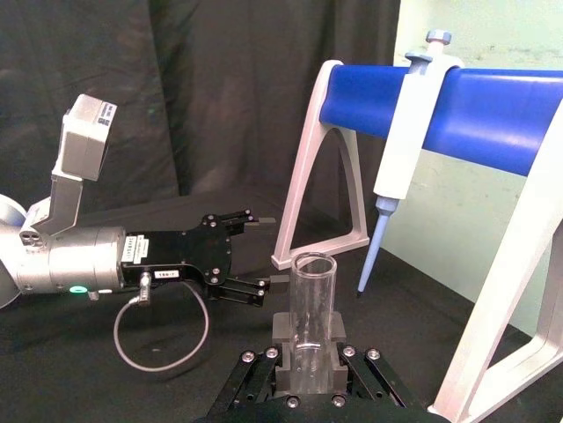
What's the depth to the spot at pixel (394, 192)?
Roughly 30.2 centimeters.
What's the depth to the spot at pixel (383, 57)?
Roughly 76.5 centimeters.
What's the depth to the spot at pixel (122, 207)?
Roughly 72.0 centimeters.
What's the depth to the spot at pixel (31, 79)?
Roughly 57.4 centimeters.
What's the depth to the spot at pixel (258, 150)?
Roughly 80.8 centimeters.
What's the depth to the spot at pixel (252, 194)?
Roughly 77.5 centimeters.
